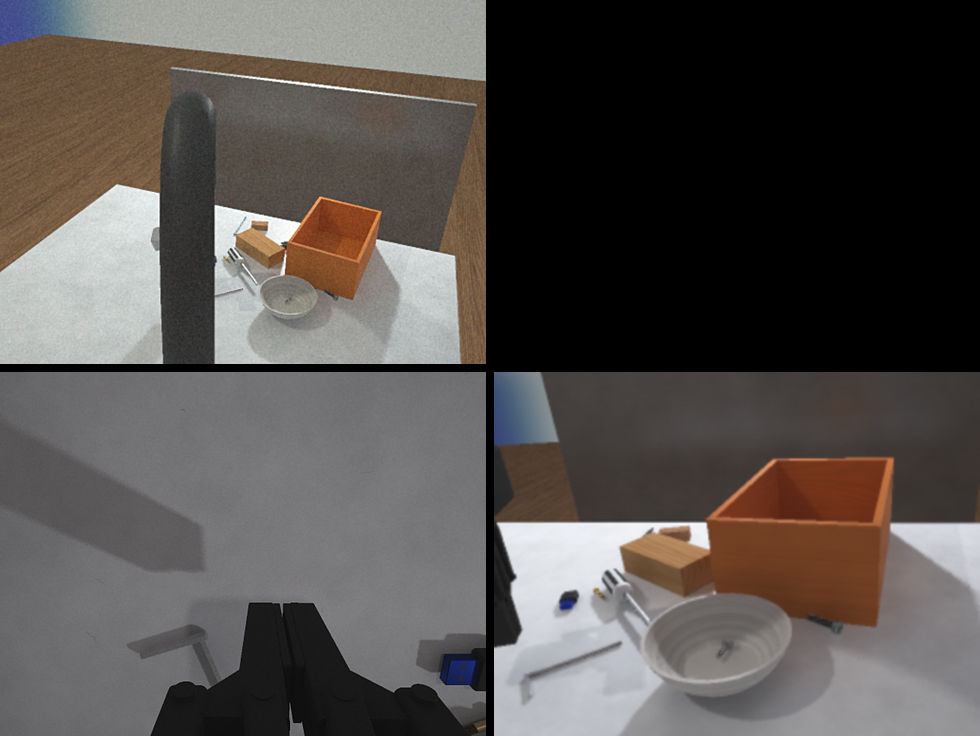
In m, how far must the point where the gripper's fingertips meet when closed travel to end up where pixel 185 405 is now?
0.08

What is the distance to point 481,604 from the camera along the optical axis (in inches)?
4.97

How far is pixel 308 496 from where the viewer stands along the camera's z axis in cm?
11.5

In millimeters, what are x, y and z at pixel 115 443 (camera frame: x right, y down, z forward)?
(-44, -38, 111)

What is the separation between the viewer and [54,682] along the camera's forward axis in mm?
141

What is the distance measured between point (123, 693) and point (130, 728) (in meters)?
0.02

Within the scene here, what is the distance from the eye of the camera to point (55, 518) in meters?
0.12

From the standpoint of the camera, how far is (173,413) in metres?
0.11

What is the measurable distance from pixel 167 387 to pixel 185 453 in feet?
0.07

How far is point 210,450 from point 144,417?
2.4 centimetres

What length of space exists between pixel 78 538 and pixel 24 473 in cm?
2.8

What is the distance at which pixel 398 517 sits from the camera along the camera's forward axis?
117 mm

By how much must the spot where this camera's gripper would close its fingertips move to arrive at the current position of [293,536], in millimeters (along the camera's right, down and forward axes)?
(6, -30, 13)

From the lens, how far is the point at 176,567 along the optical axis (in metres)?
0.12

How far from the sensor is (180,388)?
0.11 metres

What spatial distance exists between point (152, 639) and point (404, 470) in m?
0.12

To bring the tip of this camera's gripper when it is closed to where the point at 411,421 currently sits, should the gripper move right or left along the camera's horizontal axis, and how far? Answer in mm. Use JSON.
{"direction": "right", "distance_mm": 44}

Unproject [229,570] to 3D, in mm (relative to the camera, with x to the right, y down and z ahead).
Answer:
(-5, 6, 124)

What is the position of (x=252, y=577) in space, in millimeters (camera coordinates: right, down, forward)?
(4, 9, 125)

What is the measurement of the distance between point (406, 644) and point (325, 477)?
3.01 inches

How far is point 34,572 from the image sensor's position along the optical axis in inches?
4.94
